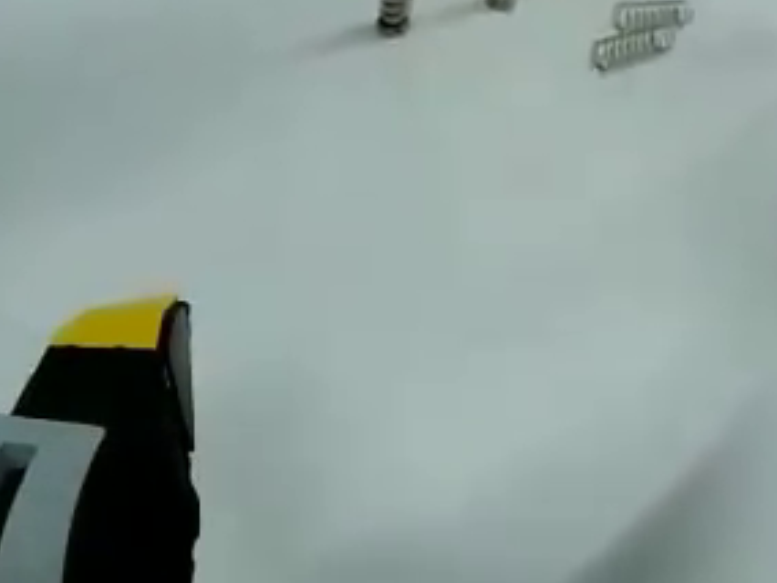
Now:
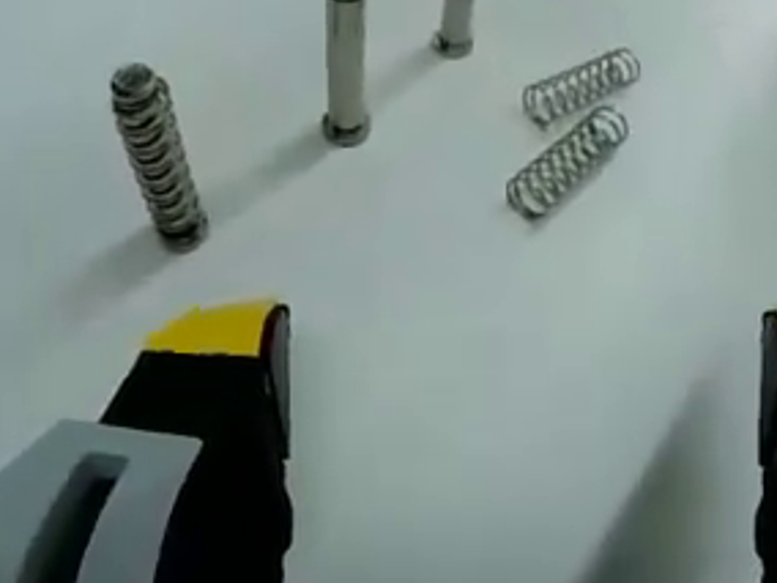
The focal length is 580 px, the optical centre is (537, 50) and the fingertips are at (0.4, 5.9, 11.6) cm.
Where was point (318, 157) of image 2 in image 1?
[479, 13]
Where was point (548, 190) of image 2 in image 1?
[615, 59]
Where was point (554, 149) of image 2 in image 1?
[625, 38]
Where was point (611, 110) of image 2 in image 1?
[666, 32]
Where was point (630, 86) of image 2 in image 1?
[684, 24]
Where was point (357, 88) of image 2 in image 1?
out of view
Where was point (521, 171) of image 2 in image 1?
[603, 41]
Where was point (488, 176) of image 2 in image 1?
[580, 46]
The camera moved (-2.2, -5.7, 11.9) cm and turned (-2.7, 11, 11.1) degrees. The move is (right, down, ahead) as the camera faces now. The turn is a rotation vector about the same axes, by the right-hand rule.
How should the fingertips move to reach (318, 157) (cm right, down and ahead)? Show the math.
Same point in image 1: (479, 13)
Lens distortion: small
Corrected for the turn = (479, 13) rotated by (2.7, -11, -11.1) degrees = (354, 7)
Parallax in y = 7 - 157 = -150 px
Pixels from centre = 7 - 50 = -43 px
Depth = (focal length * move down - pixels from centre * move ahead) / parallax = (580 * (-5.7) - (-43) * 11.9) / (-150) = (-3306 - (-511.7)) / (-150) = -2794.3 / (-150) = 18.6 cm
Right of the camera ~ -7.5 cm
Down from the camera ~ 3.7 cm
From the fingertips = (right, down, depth) - fingertips = (-7.5, 3.7, 18.6) - (0.4, 5.9, 11.6) = (-7.9, -2.2, 7.0) cm
If I closed now, would that point be between the fingertips? no
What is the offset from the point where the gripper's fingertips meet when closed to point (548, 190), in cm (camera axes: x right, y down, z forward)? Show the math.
Same point in image 1: (615, 59)
Lens distortion: small
Corrected for the turn = (615, 59) rotated by (2.7, -11, -11.1) degrees = (501, 27)
Parallax in y = 27 - 190 = -163 px
Pixels from centre = 27 - 50 = -23 px
Depth = (focal length * move down - pixels from centre * move ahead) / parallax = (580 * (-5.7) - (-23) * 11.9) / (-163) = (-3306 - (-273.7)) / (-163) = -3032.3 / (-163) = 18.6 cm
Right of the camera = (x - centre x) * depth / focal length = (548 - 537) * 18.6 / 580 = 0.4 cm
Down from the camera = (y - centre y) * depth / focal length = (190 - 50) * 18.6 / 580 = 4.5 cm
From the fingertips = (right, down, depth) - fingertips = (0.4, 4.5, 18.6) - (0.4, 5.9, 11.6) = (0.0, -1.4, 7.0) cm
If I closed now, would that point be between the fingertips? no
